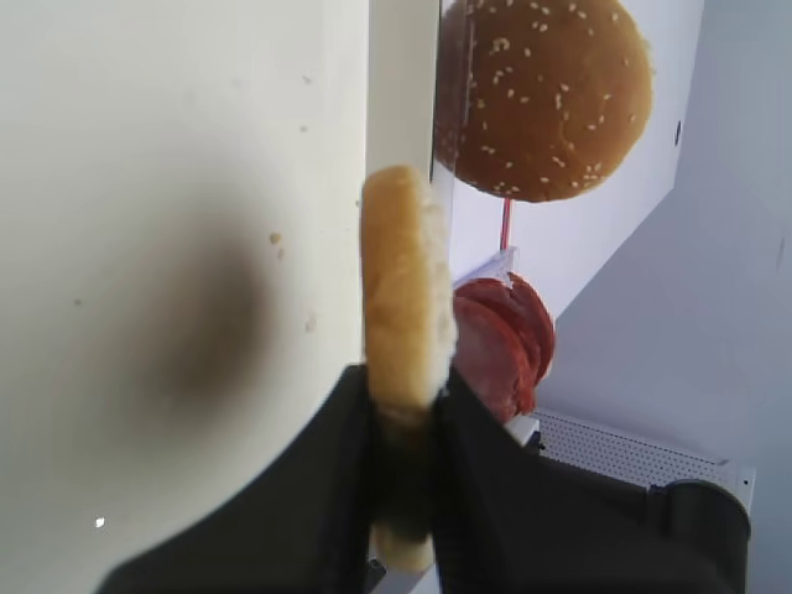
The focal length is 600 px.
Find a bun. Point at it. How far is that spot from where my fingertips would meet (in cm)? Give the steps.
Where the fingertips would meet: pixel (402, 408), depth ≈ 12.1 cm
Bun: pixel (557, 89), depth ≈ 22.2 cm
Ahead = object depth - fingertip depth = 22.2 - 12.1 = 10.1 cm
Right of the fingertips ≈ 5.7 cm
Down from the fingertips ≈ -9.3 cm
Distance = √(ahead² + right² + down²) = √(10.1² + 5.7² + (-9.3)²) = 14.9 cm
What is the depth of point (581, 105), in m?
0.223
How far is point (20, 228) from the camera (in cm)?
12.1
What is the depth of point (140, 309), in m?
0.150
